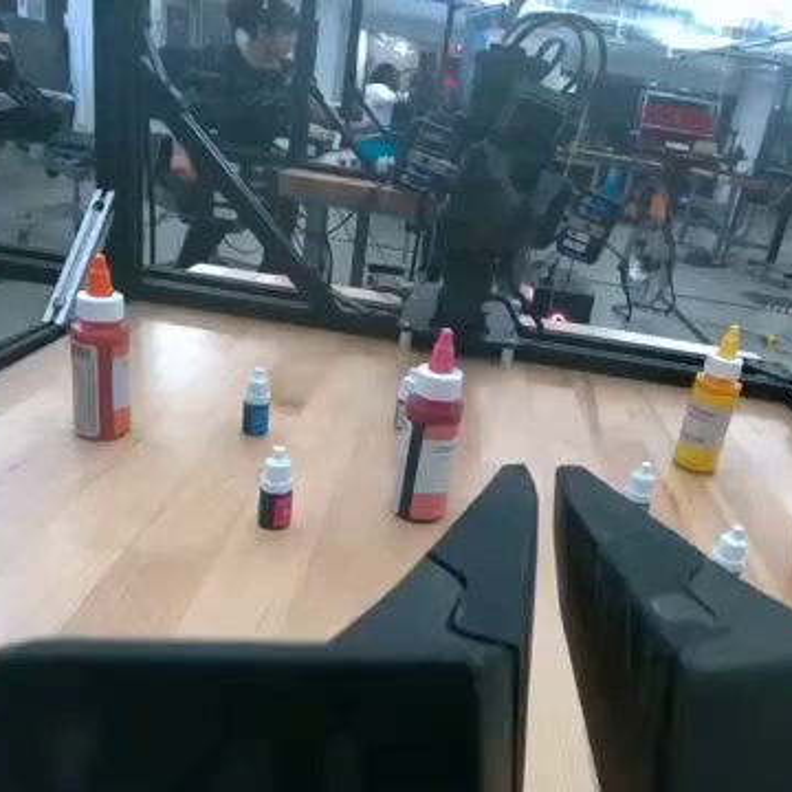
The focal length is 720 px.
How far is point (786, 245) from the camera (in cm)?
469.9
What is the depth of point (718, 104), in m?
4.414
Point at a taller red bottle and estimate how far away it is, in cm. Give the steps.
Location: (434, 399)
Edges: (416, 520), (445, 331)
Size in the image = √((445 - 416)² + (520 - 331)²) = 191 px
Physical size ≈ 11.8 cm
Distance = focal length · physical size / size in the image = 720 · 11.8 / 191 = 44.5 cm
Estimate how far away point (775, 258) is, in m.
4.725
